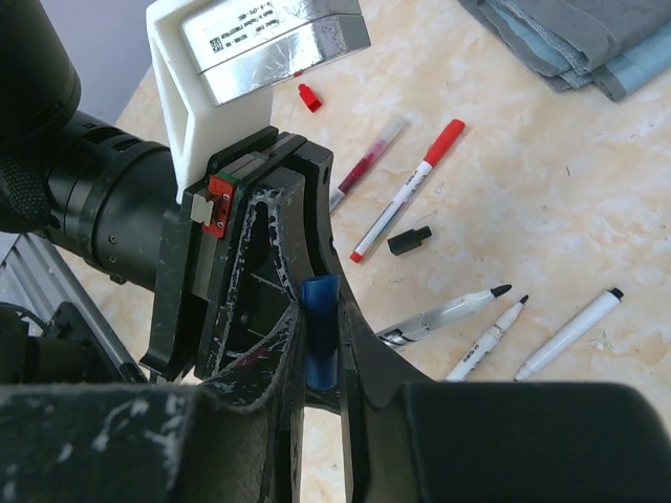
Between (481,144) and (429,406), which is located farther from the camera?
(481,144)

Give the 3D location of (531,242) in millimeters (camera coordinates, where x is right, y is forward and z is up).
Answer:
(137, 286, 9)

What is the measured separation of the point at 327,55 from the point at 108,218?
10.3 centimetres

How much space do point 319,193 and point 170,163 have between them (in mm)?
60

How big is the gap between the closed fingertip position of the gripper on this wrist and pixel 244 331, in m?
0.04

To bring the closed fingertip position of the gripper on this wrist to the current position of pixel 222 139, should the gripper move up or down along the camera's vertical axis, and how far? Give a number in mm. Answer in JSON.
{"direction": "up", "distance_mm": 56}

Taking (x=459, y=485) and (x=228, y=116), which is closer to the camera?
(x=459, y=485)

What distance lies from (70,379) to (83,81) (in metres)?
0.44

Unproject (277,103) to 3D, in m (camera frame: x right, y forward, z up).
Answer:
(-0.063, 0.447, 0.166)

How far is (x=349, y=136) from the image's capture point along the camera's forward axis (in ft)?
1.27

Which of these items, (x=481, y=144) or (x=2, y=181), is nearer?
(x=2, y=181)

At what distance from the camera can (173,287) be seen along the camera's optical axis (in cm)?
14.2

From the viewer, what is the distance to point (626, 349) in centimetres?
24.3

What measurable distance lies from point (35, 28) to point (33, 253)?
621 millimetres

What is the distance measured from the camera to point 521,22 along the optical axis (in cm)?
31.7

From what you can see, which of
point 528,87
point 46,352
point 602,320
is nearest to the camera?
point 602,320

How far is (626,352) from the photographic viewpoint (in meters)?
0.24

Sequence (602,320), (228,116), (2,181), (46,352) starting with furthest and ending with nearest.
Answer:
(46,352)
(602,320)
(2,181)
(228,116)

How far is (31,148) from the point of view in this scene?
0.14 metres

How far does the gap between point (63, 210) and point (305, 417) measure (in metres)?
0.24

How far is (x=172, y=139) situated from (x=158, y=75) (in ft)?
0.06

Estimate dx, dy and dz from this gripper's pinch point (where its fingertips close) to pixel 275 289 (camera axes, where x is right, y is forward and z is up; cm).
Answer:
(-1.8, 0.2, 0.7)

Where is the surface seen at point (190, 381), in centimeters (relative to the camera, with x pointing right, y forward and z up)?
(-14.3, 40.4, -12.6)

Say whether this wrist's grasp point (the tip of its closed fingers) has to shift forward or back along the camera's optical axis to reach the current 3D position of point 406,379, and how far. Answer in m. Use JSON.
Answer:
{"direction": "back", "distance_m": 0.068}

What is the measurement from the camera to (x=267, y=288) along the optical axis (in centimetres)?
15.2

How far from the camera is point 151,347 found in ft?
0.52

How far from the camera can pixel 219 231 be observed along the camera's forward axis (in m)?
0.13
